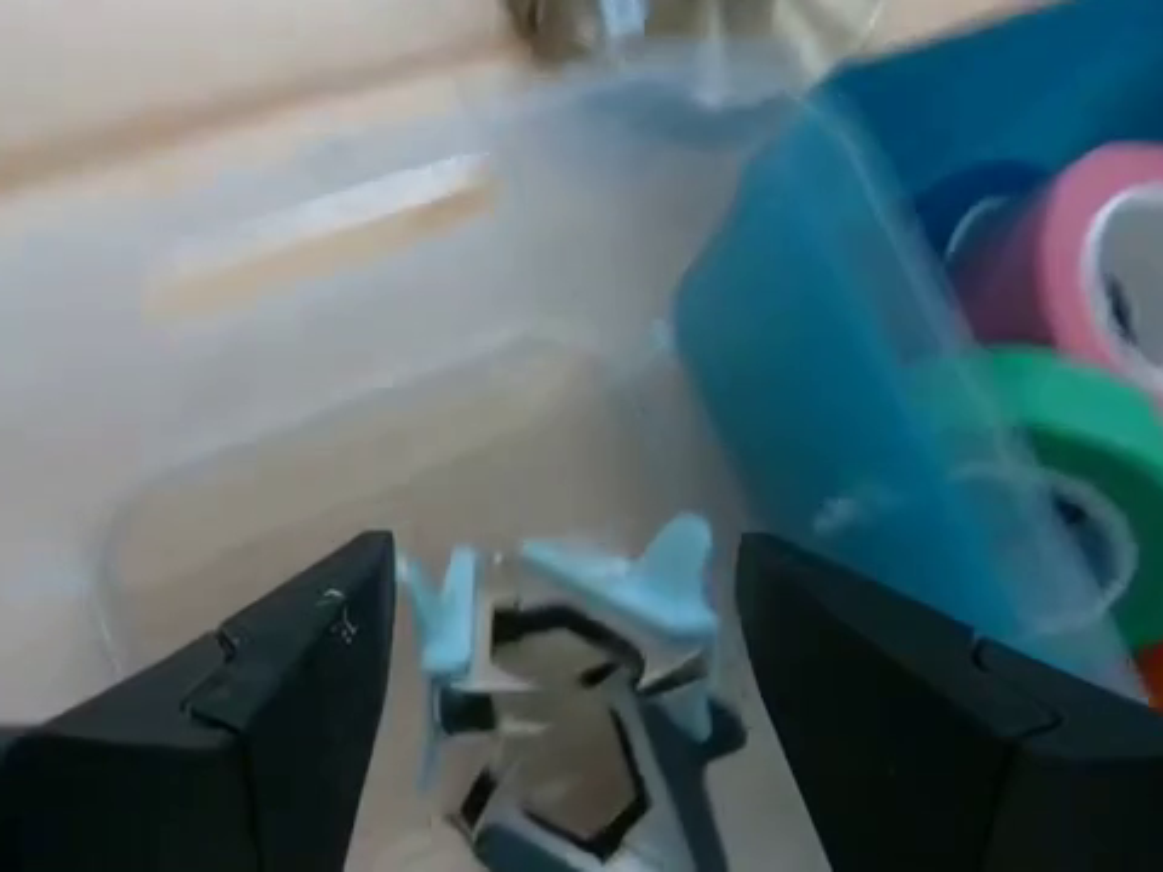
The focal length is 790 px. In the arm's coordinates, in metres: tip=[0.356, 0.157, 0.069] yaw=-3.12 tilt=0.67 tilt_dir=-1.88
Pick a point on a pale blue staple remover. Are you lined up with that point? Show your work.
Pale blue staple remover: at (672, 582)
Going straight down, the gripper lands at: (524, 592)
Gap right in the picture ≈ 0.022 m
Gap up in the picture ≈ 0.001 m
Picture right, in the arm's axes = (cos(yaw), sin(yaw)) = (cos(-3.12), sin(-3.12)) = (-1.000, -0.022)
Picture up, in the arm's axes = (-sin(yaw), cos(yaw)) = (0.022, -1.000)
Move = gap right × picture right + gap up × picture up = 0.022 × (-1.000, -0.022) + 0.001 × (0.022, -1.000) = (-0.022, -0.001) m
New position = tip + move = (0.356, 0.157) + (-0.022, -0.001) = (0.334, 0.156) m
Distance to move = √((-0.022)² + (-0.001)²) = 0.022 m
Lined up (within 0.02 m)? 0.022 ≥ 0.02, so no
